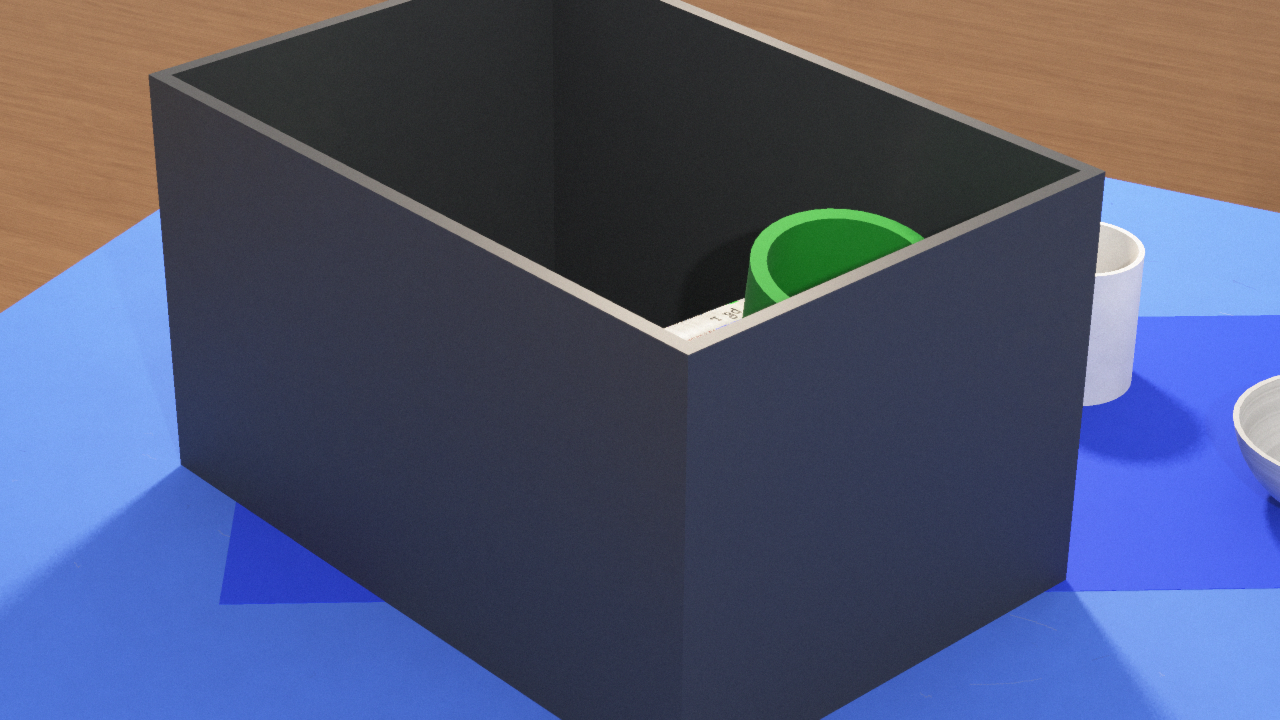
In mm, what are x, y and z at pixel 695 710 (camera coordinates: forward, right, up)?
(1196, 24, -150)

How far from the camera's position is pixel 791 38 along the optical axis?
4.030 meters

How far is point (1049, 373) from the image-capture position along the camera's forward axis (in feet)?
4.234

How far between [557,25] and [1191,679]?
1.628 feet

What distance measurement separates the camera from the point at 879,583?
1.257 metres

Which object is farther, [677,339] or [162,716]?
[162,716]

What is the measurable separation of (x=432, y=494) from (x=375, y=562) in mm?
75

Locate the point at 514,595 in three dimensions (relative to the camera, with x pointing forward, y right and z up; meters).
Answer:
(1.258, -0.057, -0.106)

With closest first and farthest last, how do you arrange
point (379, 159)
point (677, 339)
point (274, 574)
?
1. point (677, 339)
2. point (274, 574)
3. point (379, 159)

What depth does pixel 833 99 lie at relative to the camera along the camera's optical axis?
4.490 feet

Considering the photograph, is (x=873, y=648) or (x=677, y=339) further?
(x=873, y=648)

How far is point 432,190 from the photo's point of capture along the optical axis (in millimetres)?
1498

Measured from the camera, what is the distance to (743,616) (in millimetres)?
1196

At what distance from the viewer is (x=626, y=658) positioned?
3.963ft

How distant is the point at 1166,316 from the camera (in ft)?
5.285

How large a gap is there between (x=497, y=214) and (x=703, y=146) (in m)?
0.144

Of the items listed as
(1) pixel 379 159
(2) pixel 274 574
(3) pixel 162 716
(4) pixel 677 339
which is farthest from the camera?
(1) pixel 379 159

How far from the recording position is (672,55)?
4.752 ft

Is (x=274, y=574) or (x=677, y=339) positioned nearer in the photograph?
(x=677, y=339)

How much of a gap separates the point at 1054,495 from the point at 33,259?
7.443ft

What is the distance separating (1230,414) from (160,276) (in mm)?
623

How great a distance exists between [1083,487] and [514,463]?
36.0 centimetres

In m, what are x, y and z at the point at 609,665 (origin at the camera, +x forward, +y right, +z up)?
(1.219, -0.013, -0.134)
